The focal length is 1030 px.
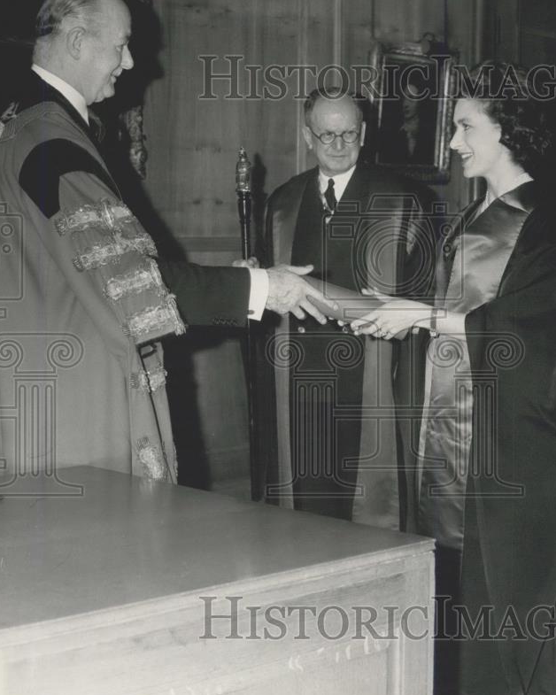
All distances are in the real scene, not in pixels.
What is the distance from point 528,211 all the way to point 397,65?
2674mm

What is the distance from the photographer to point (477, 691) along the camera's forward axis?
9.10 feet

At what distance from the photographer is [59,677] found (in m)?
1.21

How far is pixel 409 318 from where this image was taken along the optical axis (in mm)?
3042

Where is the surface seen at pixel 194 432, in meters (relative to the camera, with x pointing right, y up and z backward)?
(-0.38, -0.39, -4.68)

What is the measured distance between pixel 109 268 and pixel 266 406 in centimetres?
173

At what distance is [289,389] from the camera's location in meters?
4.21

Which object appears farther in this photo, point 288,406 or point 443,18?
point 443,18

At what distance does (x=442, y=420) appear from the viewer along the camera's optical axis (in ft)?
10.3

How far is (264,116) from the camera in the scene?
4.87 m

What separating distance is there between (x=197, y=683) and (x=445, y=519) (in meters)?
1.87

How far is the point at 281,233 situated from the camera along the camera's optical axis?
414cm

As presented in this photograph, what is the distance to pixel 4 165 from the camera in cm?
278

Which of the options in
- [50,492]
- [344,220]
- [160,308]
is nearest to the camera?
[50,492]

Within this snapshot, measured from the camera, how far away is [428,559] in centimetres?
156

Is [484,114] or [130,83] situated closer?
[484,114]

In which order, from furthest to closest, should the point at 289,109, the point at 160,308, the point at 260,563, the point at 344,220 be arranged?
the point at 289,109 > the point at 344,220 > the point at 160,308 > the point at 260,563

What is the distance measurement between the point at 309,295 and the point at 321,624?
1.86 meters

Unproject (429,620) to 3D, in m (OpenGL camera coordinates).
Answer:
(0.23, -0.42, -1.56)

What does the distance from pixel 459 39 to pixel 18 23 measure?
2.65m

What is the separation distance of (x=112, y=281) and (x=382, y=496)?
1893 mm

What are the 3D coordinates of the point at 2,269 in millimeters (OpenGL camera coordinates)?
(-735, 208, -2761)
